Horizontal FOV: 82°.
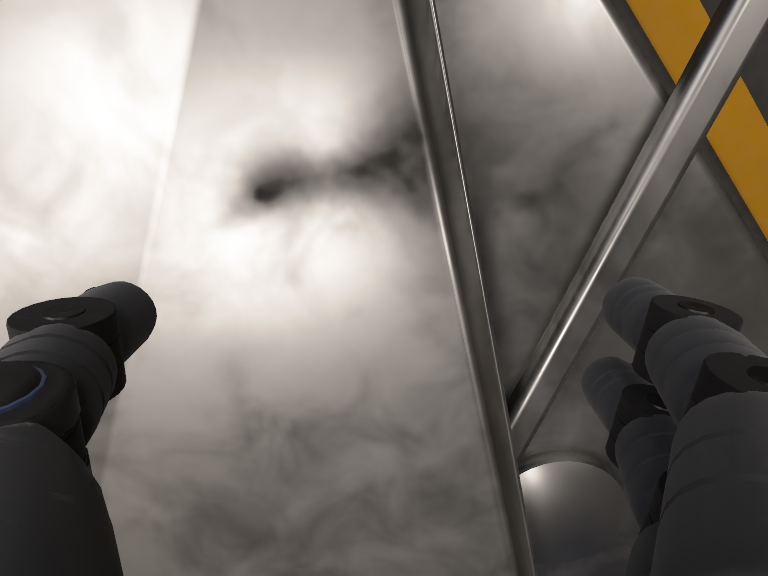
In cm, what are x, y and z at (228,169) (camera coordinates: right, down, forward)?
(-7.9, -6.0, 22.6)

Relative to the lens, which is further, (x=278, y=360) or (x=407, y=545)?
(x=407, y=545)

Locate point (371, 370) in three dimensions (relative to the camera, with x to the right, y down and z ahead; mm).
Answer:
(-8, 50, 271)

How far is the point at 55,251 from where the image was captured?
23.0cm

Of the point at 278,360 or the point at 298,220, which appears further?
the point at 278,360

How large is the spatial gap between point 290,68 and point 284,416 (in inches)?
7.70

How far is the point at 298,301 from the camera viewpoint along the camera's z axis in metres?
0.252

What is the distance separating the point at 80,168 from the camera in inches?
8.61

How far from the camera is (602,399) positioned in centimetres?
14.6

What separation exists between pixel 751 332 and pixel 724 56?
17.8cm

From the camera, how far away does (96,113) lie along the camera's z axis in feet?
0.695

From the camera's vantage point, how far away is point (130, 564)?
0.982 feet

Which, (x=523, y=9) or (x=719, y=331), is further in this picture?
(x=523, y=9)

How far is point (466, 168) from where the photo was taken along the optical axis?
25.9cm

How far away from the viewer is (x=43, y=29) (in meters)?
0.199

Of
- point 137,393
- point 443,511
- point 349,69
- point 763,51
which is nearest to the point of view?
point 349,69

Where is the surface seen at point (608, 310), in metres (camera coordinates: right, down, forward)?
(0.074, 0.007, 0.147)

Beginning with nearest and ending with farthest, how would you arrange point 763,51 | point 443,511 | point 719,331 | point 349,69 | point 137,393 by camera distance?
point 719,331, point 349,69, point 137,393, point 443,511, point 763,51

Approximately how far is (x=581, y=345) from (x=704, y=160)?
5.05 inches

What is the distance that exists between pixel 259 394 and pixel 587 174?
23.4 cm

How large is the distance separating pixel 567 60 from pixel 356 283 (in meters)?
0.166

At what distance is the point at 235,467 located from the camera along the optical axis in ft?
0.929

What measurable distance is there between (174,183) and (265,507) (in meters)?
0.213
